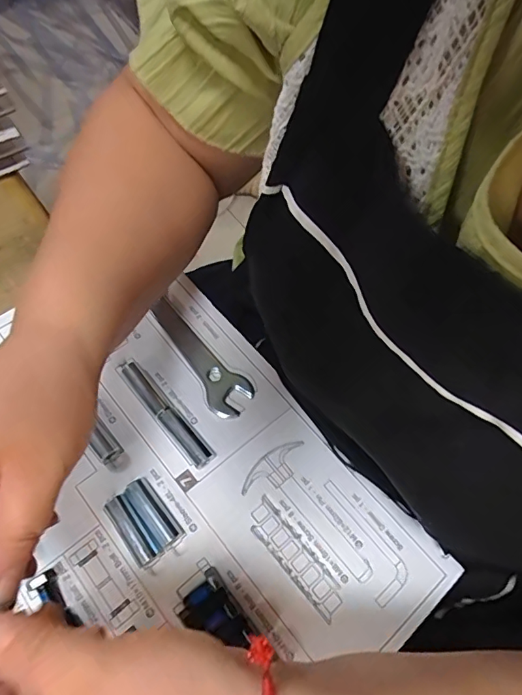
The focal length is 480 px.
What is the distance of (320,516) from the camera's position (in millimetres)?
344

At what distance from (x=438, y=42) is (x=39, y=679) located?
0.900ft

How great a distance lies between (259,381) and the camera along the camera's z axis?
0.383 meters

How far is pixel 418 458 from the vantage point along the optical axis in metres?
0.226

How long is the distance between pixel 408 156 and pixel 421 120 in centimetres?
1.4

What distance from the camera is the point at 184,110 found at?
0.938ft

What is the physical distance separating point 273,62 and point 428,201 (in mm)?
102

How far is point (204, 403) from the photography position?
1.227ft

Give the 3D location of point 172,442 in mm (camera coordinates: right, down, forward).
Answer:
(-65, 69, 354)

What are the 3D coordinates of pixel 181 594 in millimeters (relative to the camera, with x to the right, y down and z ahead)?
(-52, 159, 312)

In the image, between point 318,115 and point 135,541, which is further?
point 135,541

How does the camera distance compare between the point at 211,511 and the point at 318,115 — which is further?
the point at 211,511

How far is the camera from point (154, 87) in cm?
27.9

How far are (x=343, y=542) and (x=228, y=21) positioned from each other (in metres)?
0.315

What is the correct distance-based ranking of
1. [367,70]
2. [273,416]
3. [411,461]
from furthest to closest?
[273,416]
[411,461]
[367,70]

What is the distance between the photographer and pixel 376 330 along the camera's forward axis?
8.54 inches

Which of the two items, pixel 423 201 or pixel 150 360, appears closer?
pixel 423 201

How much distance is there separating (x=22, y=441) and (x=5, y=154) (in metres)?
0.359

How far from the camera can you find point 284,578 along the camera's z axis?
0.323 m

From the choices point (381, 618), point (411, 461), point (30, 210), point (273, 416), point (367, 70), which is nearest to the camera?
point (367, 70)

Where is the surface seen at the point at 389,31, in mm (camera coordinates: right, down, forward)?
(51, -125, 191)

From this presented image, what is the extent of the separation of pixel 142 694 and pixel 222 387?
229 millimetres

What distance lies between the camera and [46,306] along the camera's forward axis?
238mm
